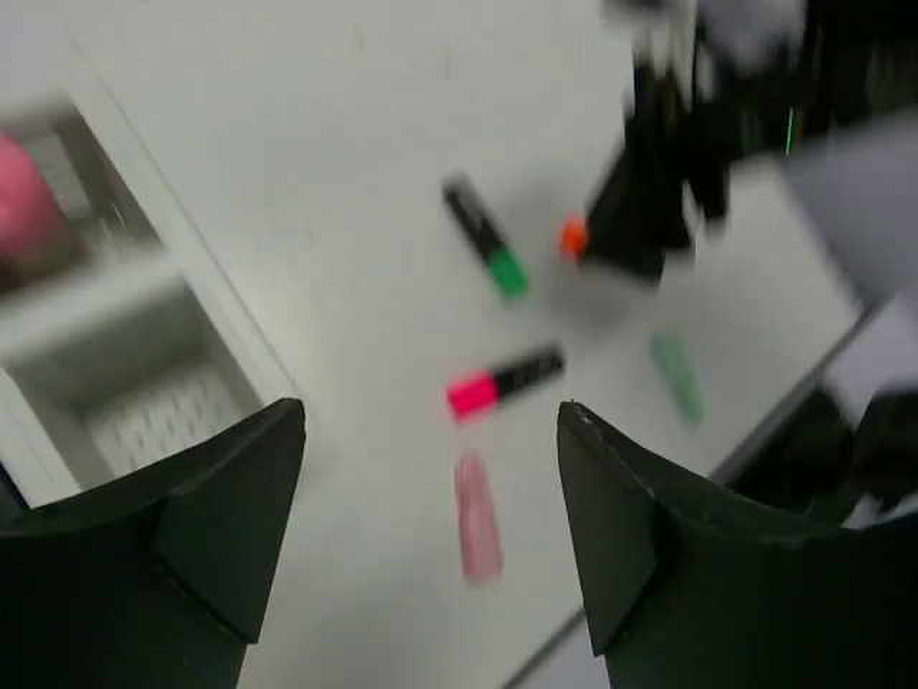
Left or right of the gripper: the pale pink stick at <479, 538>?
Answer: Looks like right.
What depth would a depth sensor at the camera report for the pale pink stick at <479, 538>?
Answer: Its depth is about 39.4 cm.
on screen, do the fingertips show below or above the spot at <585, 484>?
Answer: In the image, the fingertips are above the spot at <585, 484>.
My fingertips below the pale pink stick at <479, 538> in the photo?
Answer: No.
